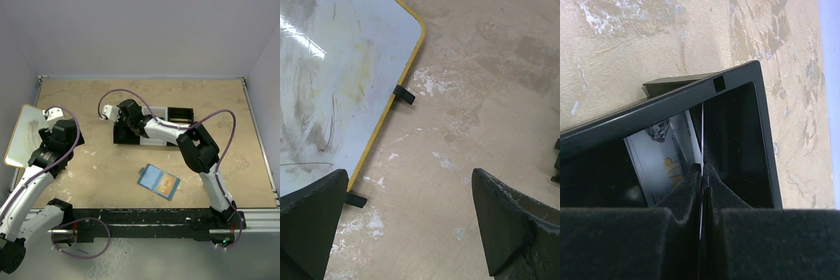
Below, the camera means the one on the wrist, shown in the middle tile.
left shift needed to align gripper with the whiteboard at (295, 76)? Yes.
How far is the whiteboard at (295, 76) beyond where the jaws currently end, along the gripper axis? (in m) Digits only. 0.14
